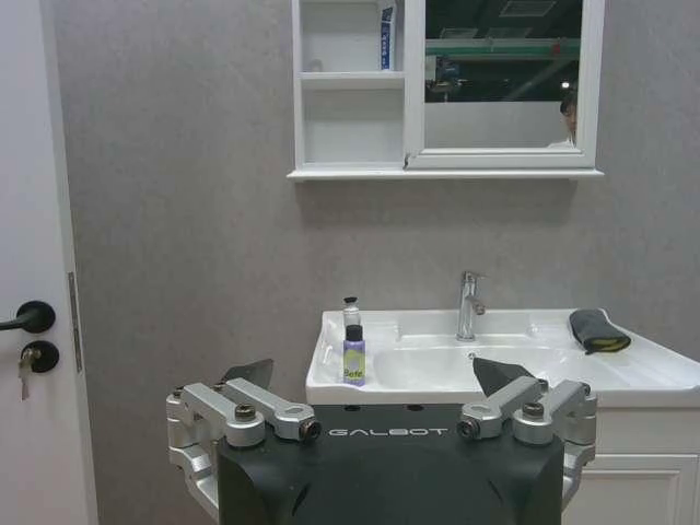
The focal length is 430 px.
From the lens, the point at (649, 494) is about 81 centimeters away.
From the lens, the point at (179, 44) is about 112 centimeters away.
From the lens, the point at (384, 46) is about 110 centimeters away.
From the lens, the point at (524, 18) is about 103 centimeters away.
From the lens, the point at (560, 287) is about 121 centimeters away.
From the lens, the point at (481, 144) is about 109 centimeters away.
